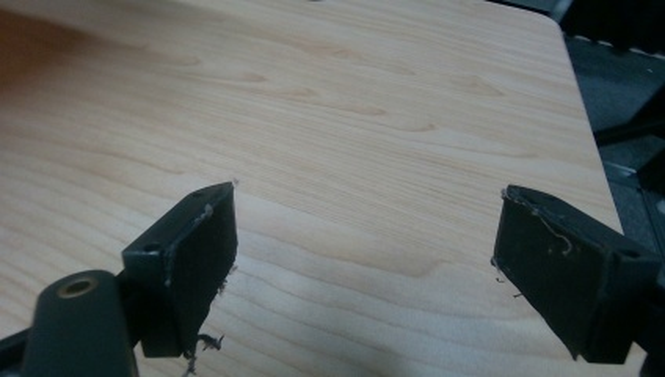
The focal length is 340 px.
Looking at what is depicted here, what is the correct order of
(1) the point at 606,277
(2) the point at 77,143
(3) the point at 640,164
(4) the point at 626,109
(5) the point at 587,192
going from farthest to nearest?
(4) the point at 626,109
(3) the point at 640,164
(5) the point at 587,192
(2) the point at 77,143
(1) the point at 606,277

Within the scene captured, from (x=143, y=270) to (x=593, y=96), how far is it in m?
1.810

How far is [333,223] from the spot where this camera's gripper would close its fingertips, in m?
0.054

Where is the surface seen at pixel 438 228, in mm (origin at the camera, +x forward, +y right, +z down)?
(170, 53, 20)

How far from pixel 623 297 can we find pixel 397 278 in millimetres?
91

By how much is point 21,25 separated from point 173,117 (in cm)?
15.7

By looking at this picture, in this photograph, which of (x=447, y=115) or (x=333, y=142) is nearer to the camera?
(x=333, y=142)

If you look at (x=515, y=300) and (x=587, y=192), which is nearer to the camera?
(x=515, y=300)

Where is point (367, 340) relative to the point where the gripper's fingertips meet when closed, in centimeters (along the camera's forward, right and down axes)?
(1.9, 0.5, 5.2)

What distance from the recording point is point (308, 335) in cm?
13.0

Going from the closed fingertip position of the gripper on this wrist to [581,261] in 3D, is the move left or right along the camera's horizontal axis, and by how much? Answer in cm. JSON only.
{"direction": "right", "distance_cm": 4.2}

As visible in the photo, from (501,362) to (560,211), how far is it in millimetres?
82

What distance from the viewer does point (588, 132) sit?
9.36 inches

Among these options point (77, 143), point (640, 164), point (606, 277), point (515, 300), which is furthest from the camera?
point (640, 164)

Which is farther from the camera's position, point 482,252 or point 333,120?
point 333,120

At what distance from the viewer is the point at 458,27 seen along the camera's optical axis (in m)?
0.326

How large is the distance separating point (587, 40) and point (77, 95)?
2.266 metres

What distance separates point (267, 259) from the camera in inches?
5.82

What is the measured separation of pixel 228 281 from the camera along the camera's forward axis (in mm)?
139

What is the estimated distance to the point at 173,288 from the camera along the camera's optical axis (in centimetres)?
6.6

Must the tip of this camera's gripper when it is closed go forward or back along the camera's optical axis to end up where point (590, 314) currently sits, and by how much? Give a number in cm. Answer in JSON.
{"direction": "back", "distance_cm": 4.5}

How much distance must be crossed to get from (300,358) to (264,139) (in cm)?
11.9

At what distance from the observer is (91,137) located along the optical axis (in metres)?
0.182

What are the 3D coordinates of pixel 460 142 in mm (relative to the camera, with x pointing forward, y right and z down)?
(215, 81, -29)

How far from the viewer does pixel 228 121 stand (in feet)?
0.664

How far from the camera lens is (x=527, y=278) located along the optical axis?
85 mm

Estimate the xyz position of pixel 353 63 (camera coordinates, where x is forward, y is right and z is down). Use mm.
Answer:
(261, 17, -95)
